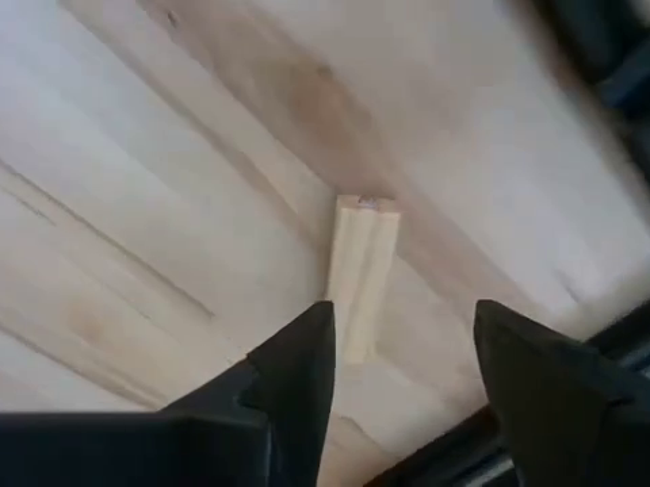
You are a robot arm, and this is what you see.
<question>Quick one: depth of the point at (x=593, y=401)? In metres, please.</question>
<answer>0.057 m</answer>
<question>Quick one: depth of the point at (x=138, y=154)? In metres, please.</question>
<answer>0.168 m</answer>
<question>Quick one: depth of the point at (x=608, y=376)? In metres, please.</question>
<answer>0.063 m</answer>
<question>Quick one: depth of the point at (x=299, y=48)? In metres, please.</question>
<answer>0.149 m</answer>
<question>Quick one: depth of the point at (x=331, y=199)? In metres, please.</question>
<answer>0.174 m</answer>
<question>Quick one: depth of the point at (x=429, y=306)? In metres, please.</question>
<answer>0.197 m</answer>
